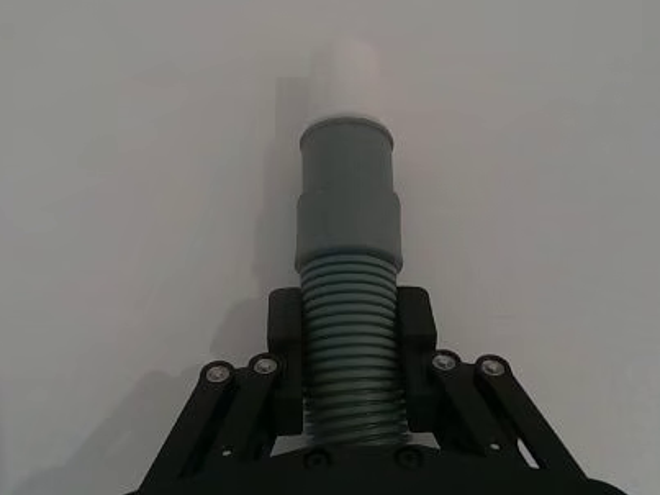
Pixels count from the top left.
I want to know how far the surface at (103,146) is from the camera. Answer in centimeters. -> 18.4 cm
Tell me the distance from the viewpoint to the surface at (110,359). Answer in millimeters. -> 164 mm
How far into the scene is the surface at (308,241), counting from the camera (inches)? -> 6.4 in
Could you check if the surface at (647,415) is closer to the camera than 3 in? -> No
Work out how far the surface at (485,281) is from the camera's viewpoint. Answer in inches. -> 7.1 in
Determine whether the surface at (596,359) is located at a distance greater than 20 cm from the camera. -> No
